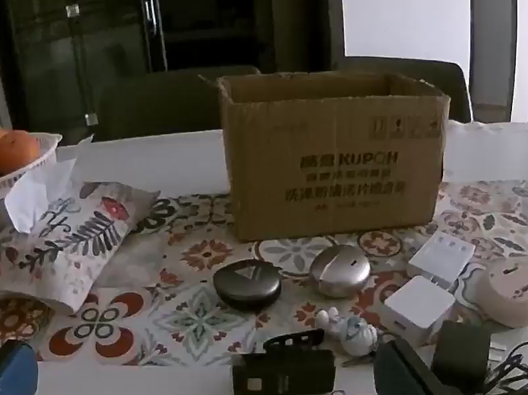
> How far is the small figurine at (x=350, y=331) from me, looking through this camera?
It's roughly 28 centimetres from the lens.
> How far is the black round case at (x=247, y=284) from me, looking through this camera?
It's roughly 34 centimetres from the lens.
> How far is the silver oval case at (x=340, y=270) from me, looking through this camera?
It's roughly 34 centimetres from the lens.
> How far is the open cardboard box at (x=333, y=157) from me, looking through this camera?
It's roughly 37 centimetres from the lens.
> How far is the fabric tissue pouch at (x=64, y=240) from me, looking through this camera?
It's roughly 37 centimetres from the lens.
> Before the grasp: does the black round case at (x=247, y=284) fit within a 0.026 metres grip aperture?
No
